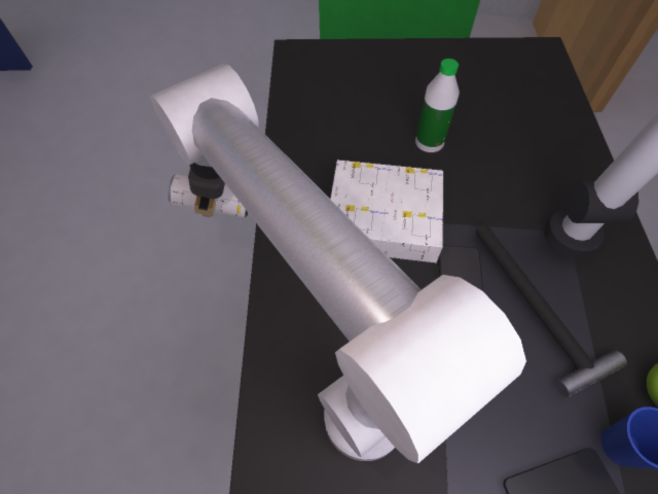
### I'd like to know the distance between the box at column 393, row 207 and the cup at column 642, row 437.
~497mm.

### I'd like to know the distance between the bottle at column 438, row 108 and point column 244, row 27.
~2046mm.

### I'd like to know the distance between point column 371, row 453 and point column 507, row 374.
~373mm.

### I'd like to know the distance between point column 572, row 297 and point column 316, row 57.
~782mm.

